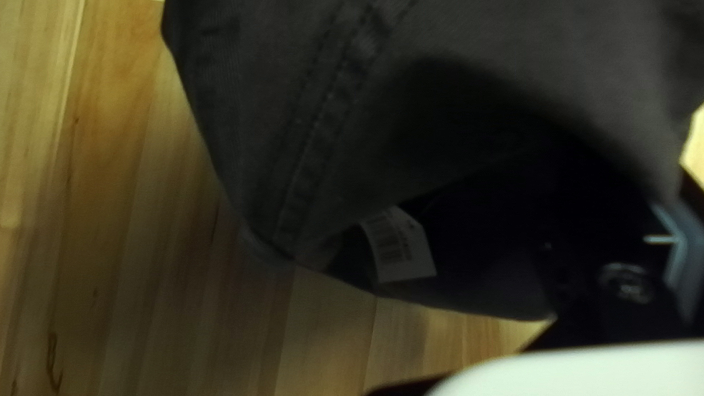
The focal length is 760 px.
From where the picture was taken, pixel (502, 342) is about 40.1 centimetres away.
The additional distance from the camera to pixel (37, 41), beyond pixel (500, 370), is 32.4 centimetres.
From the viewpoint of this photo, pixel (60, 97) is 40.0 centimetres away.
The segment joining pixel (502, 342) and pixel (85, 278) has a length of 22.3 centimetres.
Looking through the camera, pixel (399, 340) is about 39.9 centimetres away.
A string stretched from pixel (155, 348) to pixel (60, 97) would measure 14.4 centimetres.
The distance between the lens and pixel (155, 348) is 39.3 centimetres.
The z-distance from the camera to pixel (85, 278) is 39.3 centimetres.
